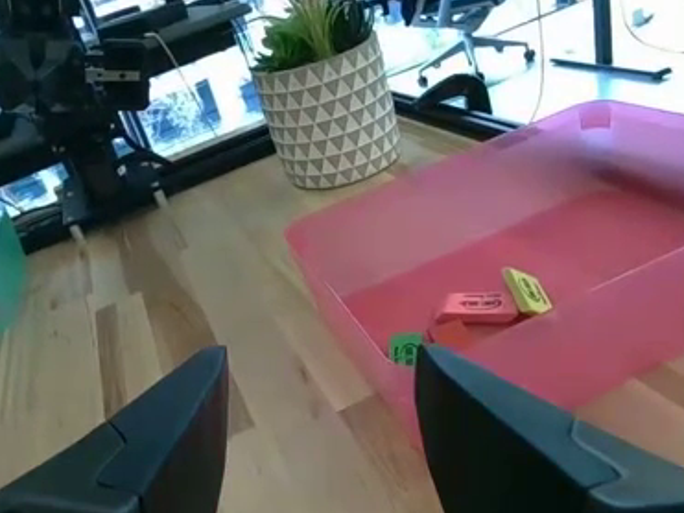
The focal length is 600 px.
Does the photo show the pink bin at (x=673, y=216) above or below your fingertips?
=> above
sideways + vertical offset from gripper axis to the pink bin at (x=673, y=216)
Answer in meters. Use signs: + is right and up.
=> +0.254, -0.052
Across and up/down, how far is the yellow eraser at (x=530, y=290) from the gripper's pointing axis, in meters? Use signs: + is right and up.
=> +0.142, -0.083
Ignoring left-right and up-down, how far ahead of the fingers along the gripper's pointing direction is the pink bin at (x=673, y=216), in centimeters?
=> 28.6
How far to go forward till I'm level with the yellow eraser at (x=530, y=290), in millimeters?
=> 234
